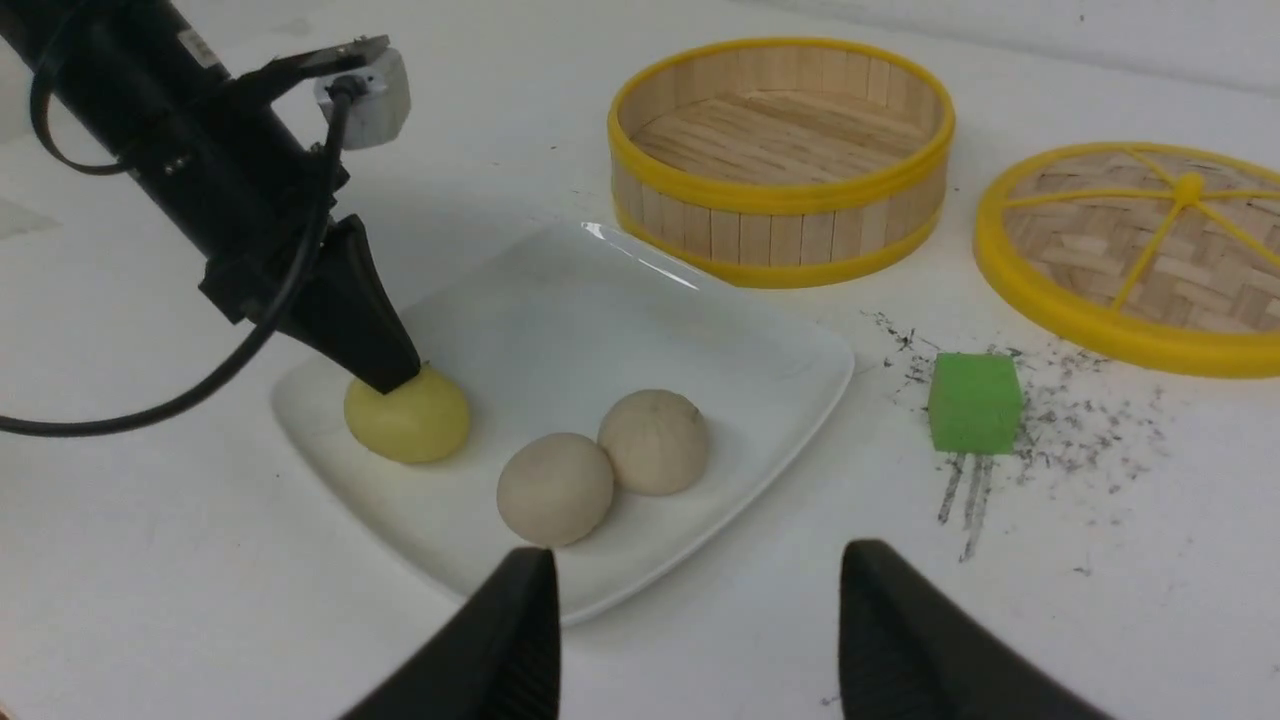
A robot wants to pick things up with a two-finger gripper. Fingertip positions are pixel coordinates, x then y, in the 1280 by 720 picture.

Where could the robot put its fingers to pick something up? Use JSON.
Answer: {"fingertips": [[906, 412], [1032, 420]]}

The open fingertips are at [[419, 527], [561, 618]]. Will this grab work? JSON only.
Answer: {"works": false, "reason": "misses"}

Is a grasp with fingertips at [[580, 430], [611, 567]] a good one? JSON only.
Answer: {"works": true}

